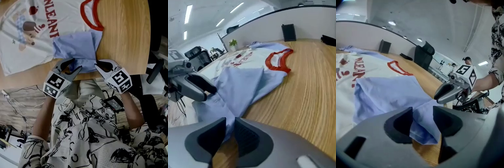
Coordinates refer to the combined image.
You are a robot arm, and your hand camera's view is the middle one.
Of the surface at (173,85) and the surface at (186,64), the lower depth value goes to the surface at (173,85).
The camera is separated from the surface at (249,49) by 47 cm.
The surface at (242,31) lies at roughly 64 cm from the camera.
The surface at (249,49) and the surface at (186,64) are 43 cm apart.
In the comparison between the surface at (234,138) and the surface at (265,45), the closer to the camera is the surface at (234,138).
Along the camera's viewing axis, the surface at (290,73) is 18 cm out.
